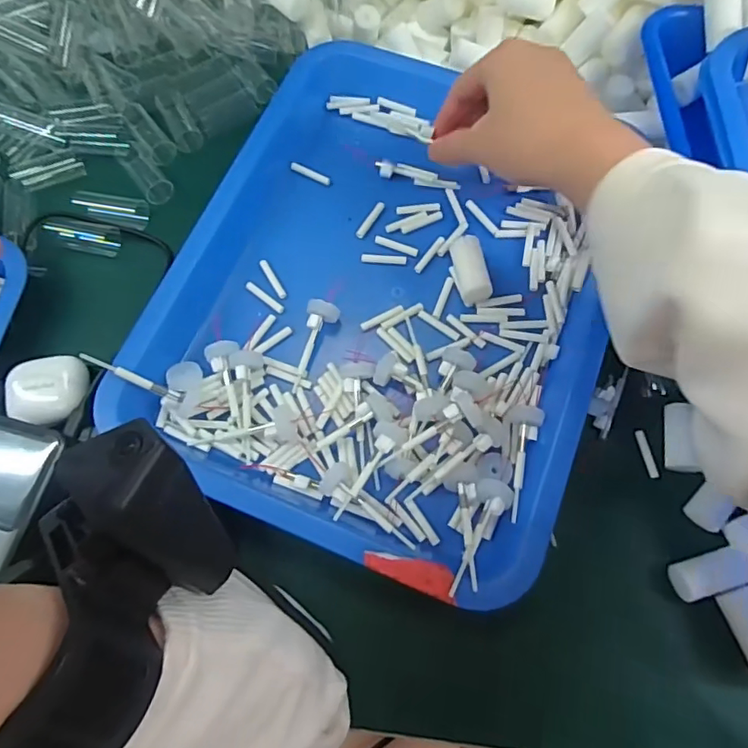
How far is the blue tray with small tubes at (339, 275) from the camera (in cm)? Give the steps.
Endpoints: (453, 71), (203, 490)
True size ≈ 32.6 cm
Apparent size = √((453 − 203)² + (490 − 71)²) = 488 px
Focal length ≈ 550 px
Depth = focal length × true size / apparent size = 550 × 32.6 / 488 = 36.7 cm
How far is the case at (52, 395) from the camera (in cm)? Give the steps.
Endpoints: (4, 390), (88, 390)
True size ≈ 5.4 cm
Apparent size = 88 − 4 = 84 px
Depth = focal length × true size / apparent size = 550 × 5.4 / 84 = 35.4 cm
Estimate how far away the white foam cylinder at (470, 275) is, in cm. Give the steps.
Endpoints: (459, 237), (478, 304)
True size ≈ 4.6 cm
Apparent size = √((478 − 459)² + (304 − 237)²) = 70 px
Depth = focal length × true size / apparent size = 550 × 4.6 / 70 = 36.1 cm
